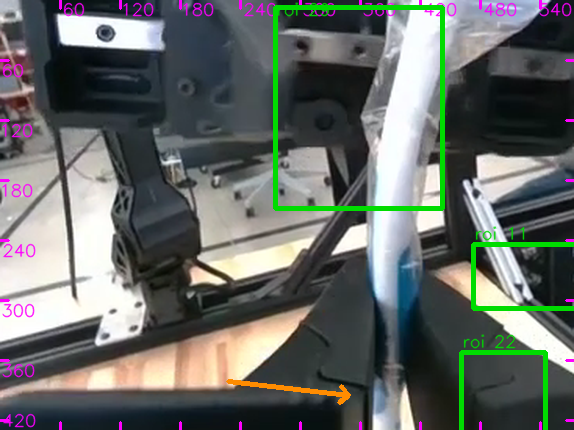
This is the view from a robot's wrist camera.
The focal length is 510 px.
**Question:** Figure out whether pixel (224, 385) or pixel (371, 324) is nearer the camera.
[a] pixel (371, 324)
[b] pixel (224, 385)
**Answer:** a

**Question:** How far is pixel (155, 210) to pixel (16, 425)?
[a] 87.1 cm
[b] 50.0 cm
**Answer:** b

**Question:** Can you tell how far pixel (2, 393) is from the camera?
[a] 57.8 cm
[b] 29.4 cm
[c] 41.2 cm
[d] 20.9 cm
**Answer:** a

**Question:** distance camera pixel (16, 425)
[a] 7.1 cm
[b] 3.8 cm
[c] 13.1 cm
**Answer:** b

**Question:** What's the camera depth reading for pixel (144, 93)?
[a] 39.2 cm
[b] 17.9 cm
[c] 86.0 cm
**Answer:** b

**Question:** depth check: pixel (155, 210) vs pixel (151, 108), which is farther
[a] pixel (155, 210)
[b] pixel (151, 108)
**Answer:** a

